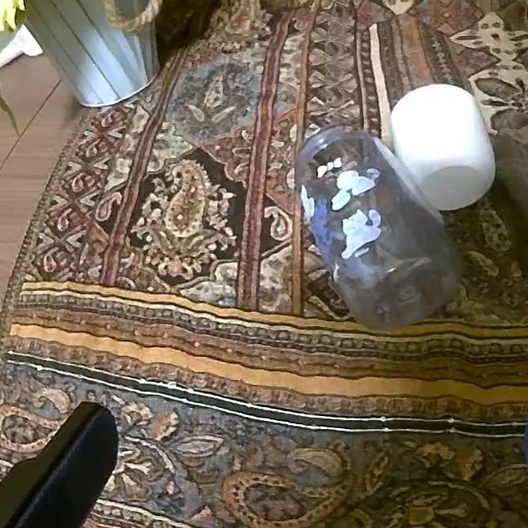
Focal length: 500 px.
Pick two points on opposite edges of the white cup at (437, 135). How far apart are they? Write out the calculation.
True size: about 8.6 cm
Edge pixels: (423, 86), (460, 208)
Apparent size = sqrt((460 - 423)^2 + (208 - 86)^2) = 127 px
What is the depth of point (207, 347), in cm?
29.3
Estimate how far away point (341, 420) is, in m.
0.263
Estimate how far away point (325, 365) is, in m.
0.282
